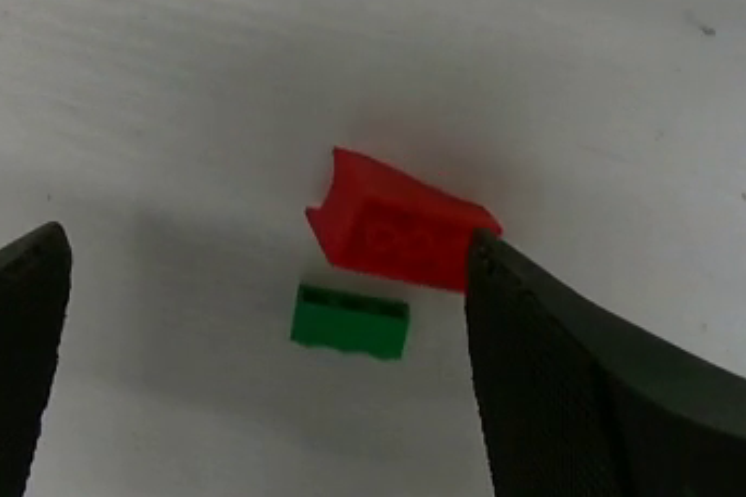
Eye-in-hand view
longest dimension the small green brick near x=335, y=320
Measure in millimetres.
23 mm

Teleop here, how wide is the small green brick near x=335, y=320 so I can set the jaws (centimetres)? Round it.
1 cm

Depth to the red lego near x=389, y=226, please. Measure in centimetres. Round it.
16 cm

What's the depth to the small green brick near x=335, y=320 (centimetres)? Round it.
18 cm

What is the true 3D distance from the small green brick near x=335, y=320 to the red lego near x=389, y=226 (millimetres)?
30 mm

